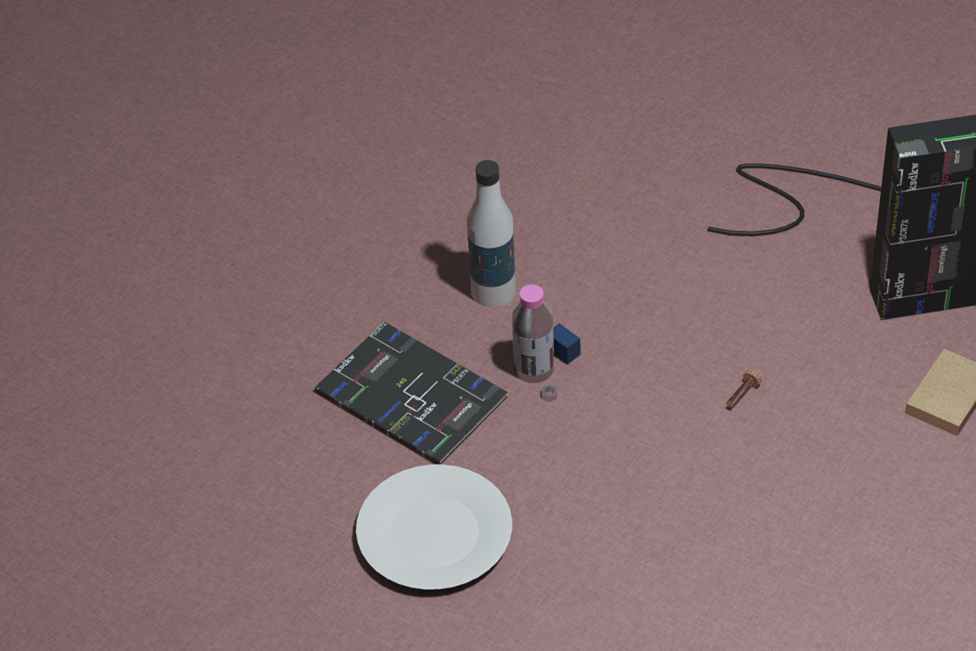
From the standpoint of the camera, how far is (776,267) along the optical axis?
337.8 cm

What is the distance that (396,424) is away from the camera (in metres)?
3.206

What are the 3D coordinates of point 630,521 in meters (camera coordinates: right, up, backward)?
(0.176, -0.243, -3.102)

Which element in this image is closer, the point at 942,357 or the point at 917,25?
the point at 942,357

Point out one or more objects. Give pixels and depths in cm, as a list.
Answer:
- box [945, 393]: 319.4 cm
- plate [434, 527]: 310.2 cm

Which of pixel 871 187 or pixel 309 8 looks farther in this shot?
pixel 309 8

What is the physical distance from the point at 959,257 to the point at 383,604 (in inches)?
34.41

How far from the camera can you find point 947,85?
11.822 ft

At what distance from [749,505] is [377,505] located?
0.462 m

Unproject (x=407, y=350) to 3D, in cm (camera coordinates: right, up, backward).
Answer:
(-10.5, -3.2, -328.9)

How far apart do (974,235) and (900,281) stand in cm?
11.4

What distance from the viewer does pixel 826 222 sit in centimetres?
343.1

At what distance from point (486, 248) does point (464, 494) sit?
0.340m

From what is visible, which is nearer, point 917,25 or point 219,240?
point 219,240

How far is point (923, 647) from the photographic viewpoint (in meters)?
2.963

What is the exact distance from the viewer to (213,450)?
320.1 cm

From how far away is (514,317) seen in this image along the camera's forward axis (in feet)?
10.476

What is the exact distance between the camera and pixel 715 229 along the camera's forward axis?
3.421 m
